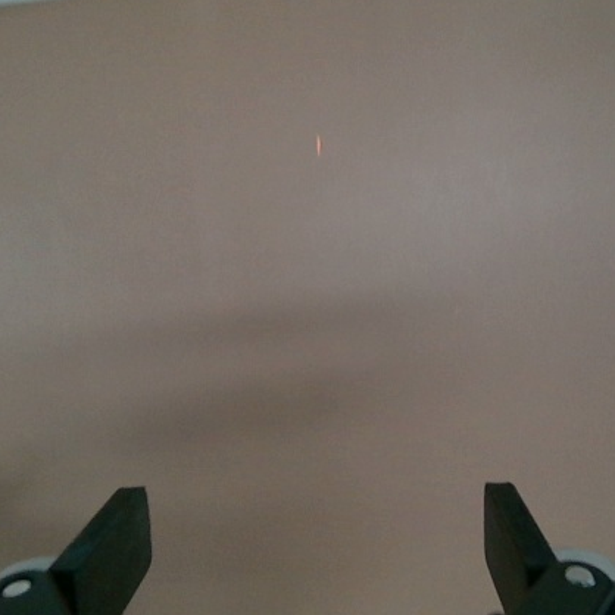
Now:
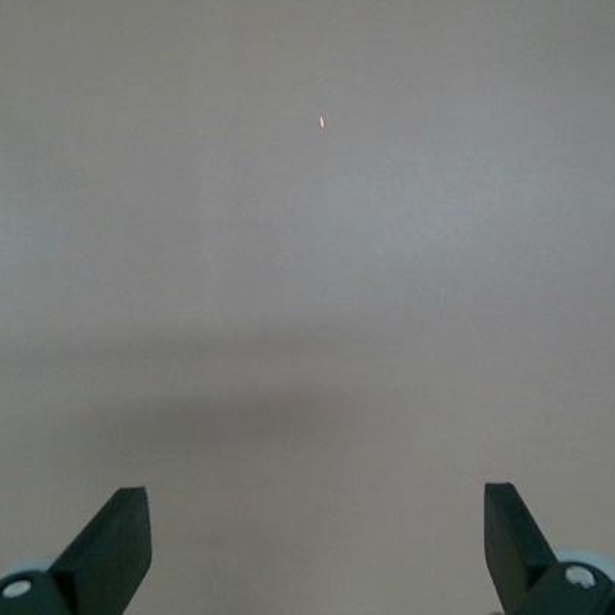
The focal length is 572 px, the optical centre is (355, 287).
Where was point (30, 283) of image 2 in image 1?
[39, 330]
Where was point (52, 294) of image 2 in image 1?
[61, 341]
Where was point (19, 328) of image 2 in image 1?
[32, 376]
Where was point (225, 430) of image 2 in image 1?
[240, 467]
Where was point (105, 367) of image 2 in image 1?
[117, 410]
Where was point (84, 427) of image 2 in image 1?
[101, 470]
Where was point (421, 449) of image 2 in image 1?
[442, 478]
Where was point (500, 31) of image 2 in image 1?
[499, 36]
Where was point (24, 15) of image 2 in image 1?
[14, 63]
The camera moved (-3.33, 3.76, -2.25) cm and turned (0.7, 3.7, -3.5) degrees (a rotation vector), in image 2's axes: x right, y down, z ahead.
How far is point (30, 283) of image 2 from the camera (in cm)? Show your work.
In image 1: (39, 330)
Lens distortion: small
Without the rotation = (39, 330) rotated by (-0.7, -3.7, 3.5) degrees = (-14, 318)
Disparity in x = -14 - 30 = -44 px
Pixels from centre = -14 - 355 = -369 px
Depth = (focal length · move right - pixels from centre · move ahead) / disparity = (572 · (-3.33) - (-369) · (-2.25)) / (-44) = (-1904.76 - 830.25) / (-44) = -2735.01 / (-44) = 62.2 cm
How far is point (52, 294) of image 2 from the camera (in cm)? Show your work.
In image 1: (61, 341)
Lens distortion: small
Without the rotation = (61, 341) rotated by (-0.7, -3.7, 3.5) degrees = (9, 330)
Disparity in x = 9 - 52 = -43 px
Pixels from centre = 9 - 355 = -346 px
Depth = (focal length · move right - pixels from centre · move ahead) / disparity = (572 · (-3.33) - (-346) · (-2.25)) / (-43) = (-1904.76 - 778.5) / (-43) = -2683.26 / (-43) = 62.4 cm
